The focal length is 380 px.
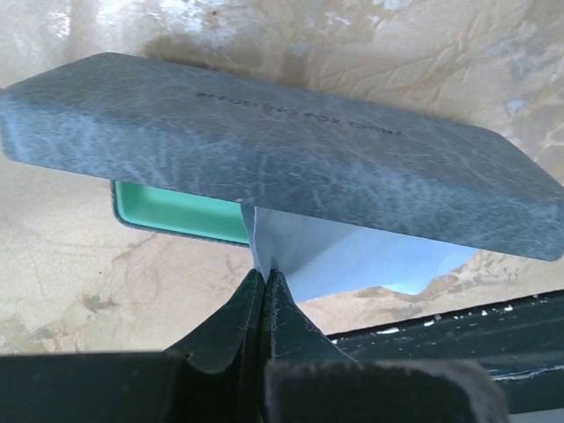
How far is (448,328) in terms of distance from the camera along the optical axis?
237 mm

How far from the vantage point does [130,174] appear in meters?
0.097

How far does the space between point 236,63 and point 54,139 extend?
0.294 feet

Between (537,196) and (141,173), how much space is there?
103 millimetres

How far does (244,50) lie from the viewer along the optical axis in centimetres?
15.9

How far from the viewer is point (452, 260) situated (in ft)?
0.622

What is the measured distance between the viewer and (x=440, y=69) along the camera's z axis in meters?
0.158

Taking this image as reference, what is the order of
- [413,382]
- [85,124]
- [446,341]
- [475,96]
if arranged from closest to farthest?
[413,382] < [85,124] < [475,96] < [446,341]

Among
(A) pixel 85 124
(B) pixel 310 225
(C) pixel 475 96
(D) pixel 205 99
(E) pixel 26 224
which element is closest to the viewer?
(A) pixel 85 124

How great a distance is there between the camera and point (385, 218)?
0.326 ft

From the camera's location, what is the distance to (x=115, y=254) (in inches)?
8.77

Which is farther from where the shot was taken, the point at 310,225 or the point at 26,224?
the point at 26,224

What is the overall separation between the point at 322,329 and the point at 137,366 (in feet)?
0.751

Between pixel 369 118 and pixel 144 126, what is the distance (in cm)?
7.3

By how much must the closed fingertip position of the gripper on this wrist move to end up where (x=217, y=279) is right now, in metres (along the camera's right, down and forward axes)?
(-0.033, 0.016, 0.082)

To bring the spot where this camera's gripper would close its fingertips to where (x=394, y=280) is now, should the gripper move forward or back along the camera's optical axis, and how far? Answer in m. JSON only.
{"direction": "forward", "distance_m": 0.036}

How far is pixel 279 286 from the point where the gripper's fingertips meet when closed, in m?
0.029

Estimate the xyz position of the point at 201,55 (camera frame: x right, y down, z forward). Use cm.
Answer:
(-3.4, -6.6, 16.0)

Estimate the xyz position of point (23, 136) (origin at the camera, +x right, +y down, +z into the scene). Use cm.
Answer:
(-6.4, -1.9, 9.3)

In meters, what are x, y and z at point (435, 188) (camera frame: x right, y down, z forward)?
(0.039, -0.006, 0.095)

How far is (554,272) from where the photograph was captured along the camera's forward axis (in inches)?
8.38

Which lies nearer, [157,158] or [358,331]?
[157,158]

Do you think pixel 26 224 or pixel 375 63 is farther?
pixel 26 224

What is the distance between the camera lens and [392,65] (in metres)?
0.158

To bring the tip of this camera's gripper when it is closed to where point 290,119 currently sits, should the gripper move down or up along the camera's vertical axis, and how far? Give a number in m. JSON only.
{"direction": "up", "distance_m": 0.052}

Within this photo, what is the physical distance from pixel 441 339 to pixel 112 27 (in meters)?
0.251

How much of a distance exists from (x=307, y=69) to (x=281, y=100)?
0.144ft
